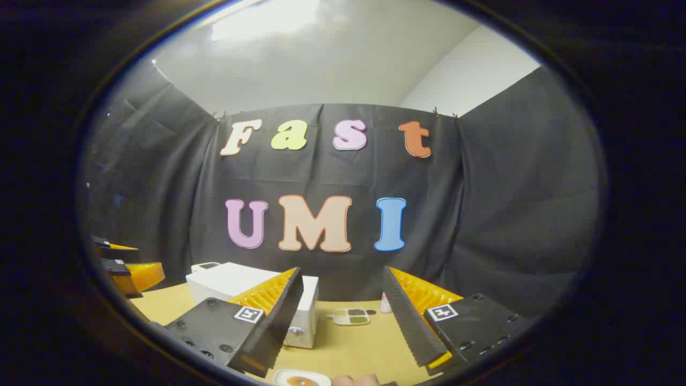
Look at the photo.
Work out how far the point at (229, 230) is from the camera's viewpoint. About 819mm from the camera.
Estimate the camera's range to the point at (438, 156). Roughly 865mm from the viewpoint.
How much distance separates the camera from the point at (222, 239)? It's roughly 809mm from the lens.
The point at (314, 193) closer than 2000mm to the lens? yes
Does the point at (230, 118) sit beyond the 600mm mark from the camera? yes
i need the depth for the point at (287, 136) 929mm from the camera.
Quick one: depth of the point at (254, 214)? It's roughly 845mm from the lens.
